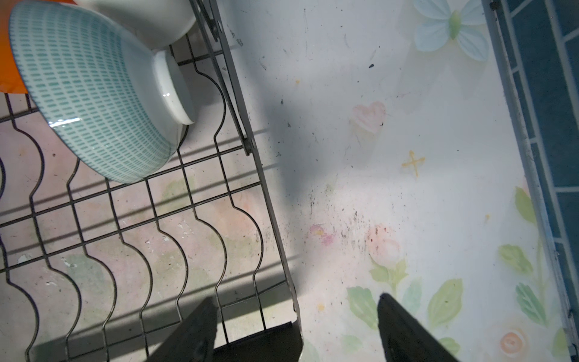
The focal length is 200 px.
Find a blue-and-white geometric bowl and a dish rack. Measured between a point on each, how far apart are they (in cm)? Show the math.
Blue-and-white geometric bowl: at (109, 92), depth ≈ 12.0 cm
Dish rack: at (105, 342), depth ≈ 20.4 cm
Difference across the image ≈ 21.3 cm
Depth difference = 20.4 - 12.0 = 8.4 cm
Straight-line distance = sqrt(difference across the image^2 + depth difference^2) = sqrt(21.3^2 + 8.4^2) = 22.9 cm
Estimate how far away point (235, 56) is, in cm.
22.7
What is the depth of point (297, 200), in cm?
21.8
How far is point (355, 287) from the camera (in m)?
0.21
